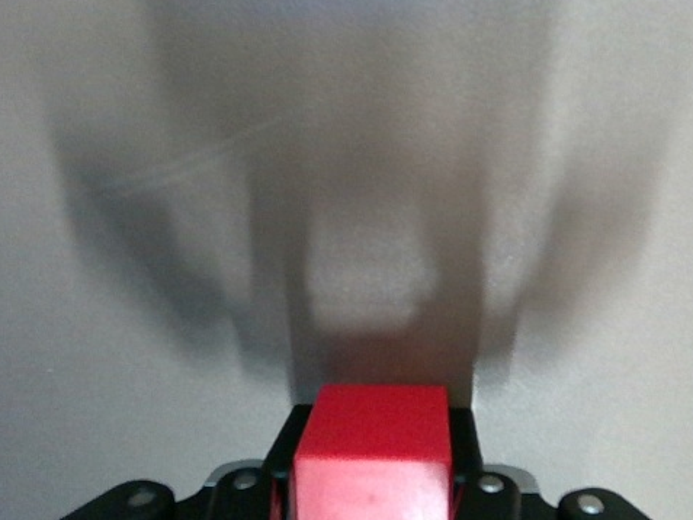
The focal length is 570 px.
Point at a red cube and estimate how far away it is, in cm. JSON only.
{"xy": [372, 464], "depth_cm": 11.4}
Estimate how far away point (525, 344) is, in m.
0.148
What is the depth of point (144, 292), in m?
0.145
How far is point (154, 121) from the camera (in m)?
0.128
